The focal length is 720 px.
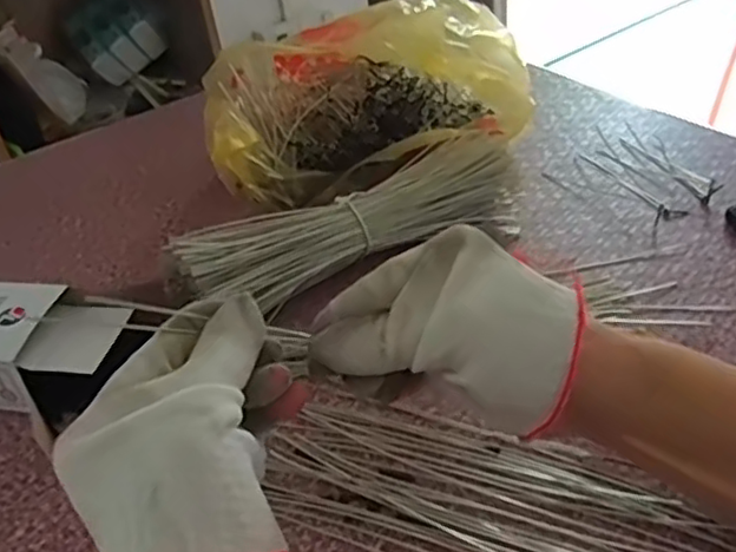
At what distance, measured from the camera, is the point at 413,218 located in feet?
1.679

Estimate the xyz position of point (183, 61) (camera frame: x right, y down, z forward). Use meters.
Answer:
(-0.362, -0.420, 1.405)

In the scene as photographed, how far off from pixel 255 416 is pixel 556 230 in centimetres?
33.6

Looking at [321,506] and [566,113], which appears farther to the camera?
[566,113]

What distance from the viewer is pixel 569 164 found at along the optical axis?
627 millimetres

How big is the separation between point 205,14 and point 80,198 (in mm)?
708

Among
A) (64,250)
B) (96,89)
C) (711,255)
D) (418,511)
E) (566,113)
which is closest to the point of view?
(418,511)

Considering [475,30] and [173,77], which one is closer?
[475,30]

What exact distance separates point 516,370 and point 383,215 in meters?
0.241

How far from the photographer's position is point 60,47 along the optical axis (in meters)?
1.398

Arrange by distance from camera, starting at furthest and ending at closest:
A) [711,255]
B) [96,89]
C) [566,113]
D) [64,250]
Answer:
[96,89], [566,113], [64,250], [711,255]

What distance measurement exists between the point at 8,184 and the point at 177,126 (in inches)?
6.87

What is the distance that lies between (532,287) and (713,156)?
1.322 ft

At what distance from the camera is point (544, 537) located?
353mm

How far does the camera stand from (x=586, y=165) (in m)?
0.622

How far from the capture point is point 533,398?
0.286m

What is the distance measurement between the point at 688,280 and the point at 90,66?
1219mm

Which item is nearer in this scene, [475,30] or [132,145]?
[475,30]

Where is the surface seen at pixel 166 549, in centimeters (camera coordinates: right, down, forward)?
(-6.4, 8.7, 22.7)

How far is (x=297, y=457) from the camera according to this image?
1.330 ft

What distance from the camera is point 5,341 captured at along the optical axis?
445 mm

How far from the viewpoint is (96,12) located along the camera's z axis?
135.1 cm

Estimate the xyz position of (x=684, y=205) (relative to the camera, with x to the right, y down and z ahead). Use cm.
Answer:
(24.6, -5.4, 56.0)
